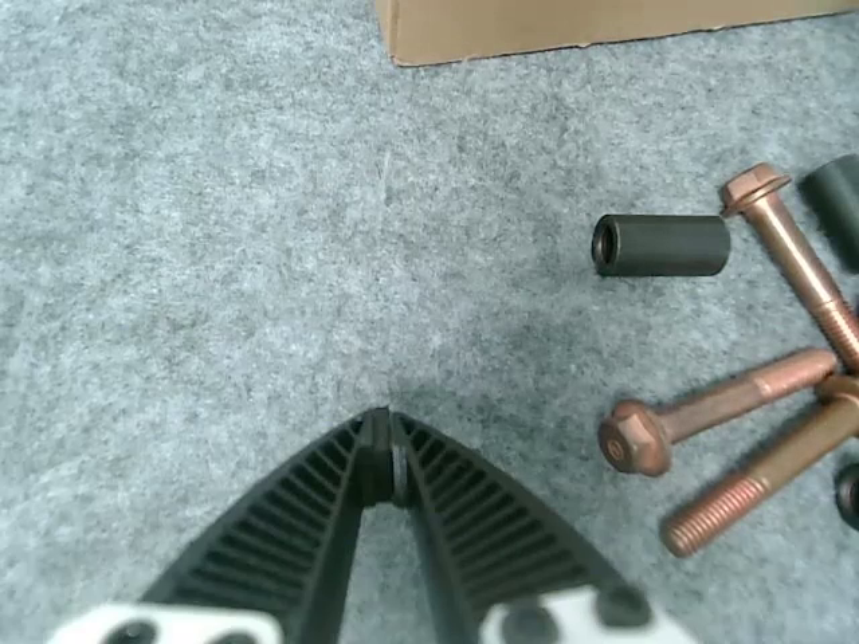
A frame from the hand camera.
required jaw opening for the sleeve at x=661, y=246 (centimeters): 1.7
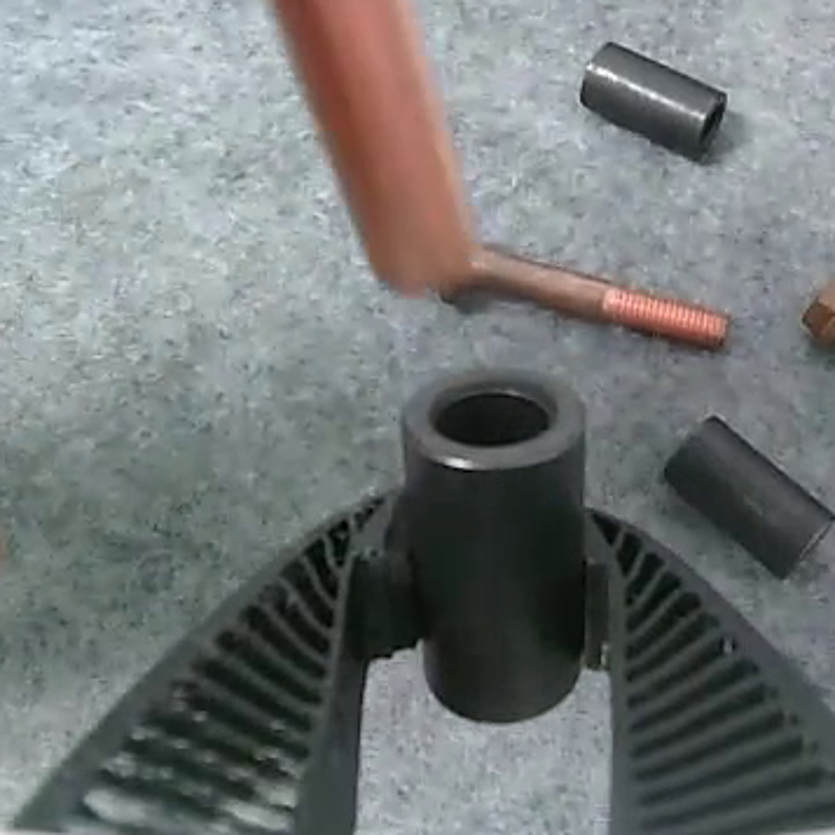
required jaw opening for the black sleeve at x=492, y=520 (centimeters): 2.2
